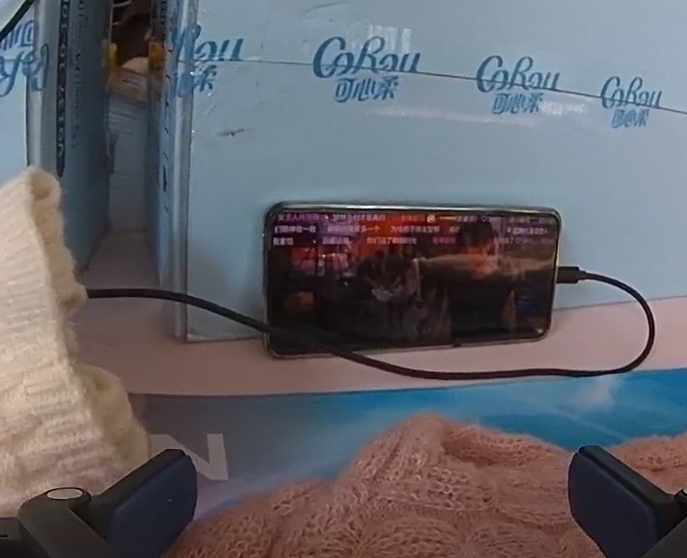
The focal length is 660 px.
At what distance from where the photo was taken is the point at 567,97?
33.7cm

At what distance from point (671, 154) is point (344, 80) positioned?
23.1 cm

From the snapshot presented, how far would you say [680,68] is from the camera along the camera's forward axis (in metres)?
0.36

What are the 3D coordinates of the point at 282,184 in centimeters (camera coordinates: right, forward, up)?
(-2.8, 29.8, 4.3)

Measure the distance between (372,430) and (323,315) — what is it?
0.234 ft

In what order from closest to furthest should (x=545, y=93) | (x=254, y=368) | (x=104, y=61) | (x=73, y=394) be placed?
(x=73, y=394)
(x=254, y=368)
(x=545, y=93)
(x=104, y=61)

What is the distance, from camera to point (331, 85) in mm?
289

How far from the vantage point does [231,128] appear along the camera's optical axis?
280 millimetres

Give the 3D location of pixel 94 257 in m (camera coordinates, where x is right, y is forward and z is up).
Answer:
(-0.165, 0.414, 0.015)

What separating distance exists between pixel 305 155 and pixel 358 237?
0.152ft

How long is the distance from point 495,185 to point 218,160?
5.76 inches

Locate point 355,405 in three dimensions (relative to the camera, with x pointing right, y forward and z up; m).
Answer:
(0.005, 0.278, -0.054)

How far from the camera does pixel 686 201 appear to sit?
1.327ft

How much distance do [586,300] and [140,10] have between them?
36.2 centimetres

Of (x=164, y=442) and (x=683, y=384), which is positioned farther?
(x=683, y=384)

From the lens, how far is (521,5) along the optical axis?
308mm

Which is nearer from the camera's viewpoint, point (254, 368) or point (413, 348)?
point (254, 368)

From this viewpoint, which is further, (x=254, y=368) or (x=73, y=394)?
(x=254, y=368)

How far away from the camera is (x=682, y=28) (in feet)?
1.15

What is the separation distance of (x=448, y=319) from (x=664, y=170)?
0.19m

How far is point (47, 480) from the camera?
0.497 ft

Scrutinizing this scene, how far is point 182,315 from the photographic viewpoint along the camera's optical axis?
0.31m

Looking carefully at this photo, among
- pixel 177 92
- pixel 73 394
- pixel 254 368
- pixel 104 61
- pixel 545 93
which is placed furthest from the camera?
pixel 104 61
